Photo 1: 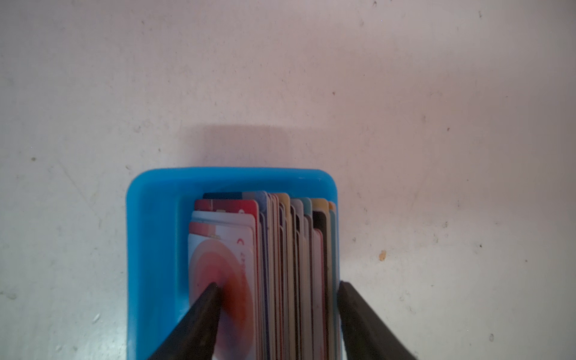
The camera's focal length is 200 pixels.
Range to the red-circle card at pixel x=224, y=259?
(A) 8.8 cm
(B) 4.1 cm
(A)
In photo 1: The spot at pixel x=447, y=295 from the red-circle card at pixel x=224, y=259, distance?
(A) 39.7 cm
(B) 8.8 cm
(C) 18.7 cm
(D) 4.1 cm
(C)
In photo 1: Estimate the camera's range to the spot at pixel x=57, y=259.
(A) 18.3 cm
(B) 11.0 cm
(B)
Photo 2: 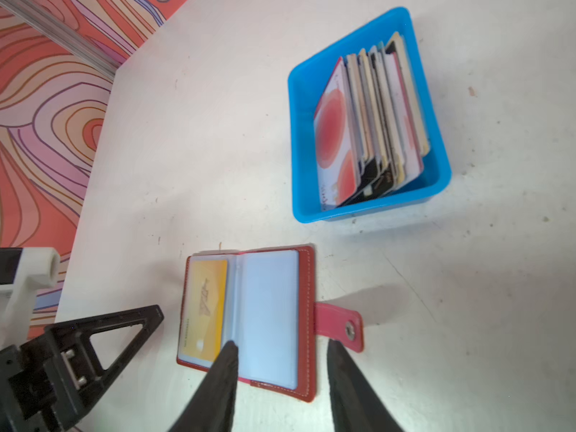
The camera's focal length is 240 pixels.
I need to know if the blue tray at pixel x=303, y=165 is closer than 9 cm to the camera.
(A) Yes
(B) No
(B)
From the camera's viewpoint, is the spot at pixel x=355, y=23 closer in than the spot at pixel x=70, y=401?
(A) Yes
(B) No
(B)
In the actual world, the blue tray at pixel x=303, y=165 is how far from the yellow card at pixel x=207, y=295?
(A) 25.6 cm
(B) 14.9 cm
(B)
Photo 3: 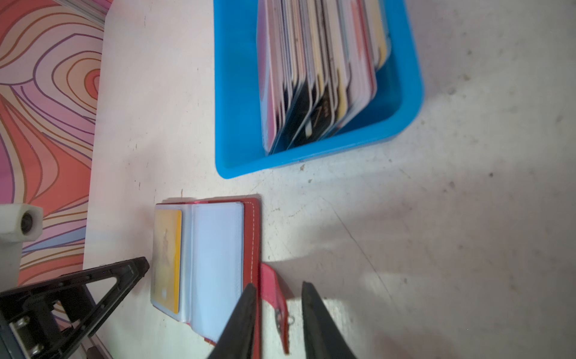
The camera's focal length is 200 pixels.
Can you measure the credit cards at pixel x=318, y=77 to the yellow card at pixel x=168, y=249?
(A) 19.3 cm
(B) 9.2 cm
(A)
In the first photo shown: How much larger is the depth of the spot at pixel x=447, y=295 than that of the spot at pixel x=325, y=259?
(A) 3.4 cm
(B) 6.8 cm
(B)
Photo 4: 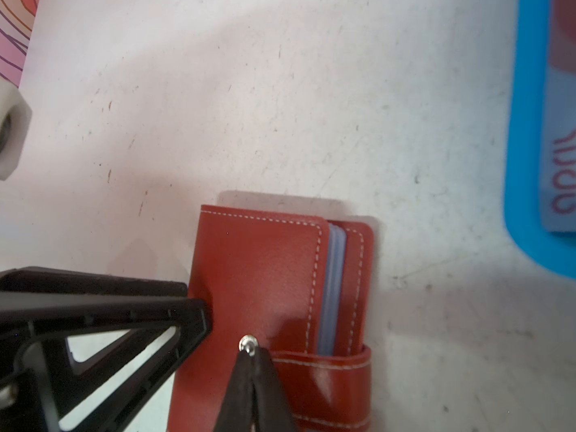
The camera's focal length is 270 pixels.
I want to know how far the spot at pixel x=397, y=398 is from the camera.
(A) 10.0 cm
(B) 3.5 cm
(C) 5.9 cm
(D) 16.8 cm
(A)
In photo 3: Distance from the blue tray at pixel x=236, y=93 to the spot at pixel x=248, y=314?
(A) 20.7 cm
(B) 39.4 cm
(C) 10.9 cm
(C)
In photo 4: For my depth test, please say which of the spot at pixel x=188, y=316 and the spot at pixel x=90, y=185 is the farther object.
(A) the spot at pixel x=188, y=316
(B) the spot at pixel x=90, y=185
(B)
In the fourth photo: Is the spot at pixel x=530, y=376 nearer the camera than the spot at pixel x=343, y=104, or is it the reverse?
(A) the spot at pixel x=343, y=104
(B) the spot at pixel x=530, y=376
(B)
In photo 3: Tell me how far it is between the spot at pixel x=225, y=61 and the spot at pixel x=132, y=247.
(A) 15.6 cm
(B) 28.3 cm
(B)
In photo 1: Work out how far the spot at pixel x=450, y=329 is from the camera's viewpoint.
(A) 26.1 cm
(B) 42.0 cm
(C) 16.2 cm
(C)
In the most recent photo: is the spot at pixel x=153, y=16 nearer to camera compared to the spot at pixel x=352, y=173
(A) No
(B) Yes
(A)
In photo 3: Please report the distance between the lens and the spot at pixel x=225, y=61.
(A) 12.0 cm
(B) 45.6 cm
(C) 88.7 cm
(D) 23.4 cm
(A)
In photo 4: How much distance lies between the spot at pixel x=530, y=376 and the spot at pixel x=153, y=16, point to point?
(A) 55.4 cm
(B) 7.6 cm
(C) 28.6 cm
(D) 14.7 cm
(C)
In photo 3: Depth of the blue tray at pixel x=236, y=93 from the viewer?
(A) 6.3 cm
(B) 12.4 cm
(B)
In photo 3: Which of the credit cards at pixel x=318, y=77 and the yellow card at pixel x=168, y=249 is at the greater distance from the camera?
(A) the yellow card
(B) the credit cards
(A)
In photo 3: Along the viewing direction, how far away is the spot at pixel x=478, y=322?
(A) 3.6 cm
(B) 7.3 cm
(B)
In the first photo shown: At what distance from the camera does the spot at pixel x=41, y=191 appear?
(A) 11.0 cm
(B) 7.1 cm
(A)
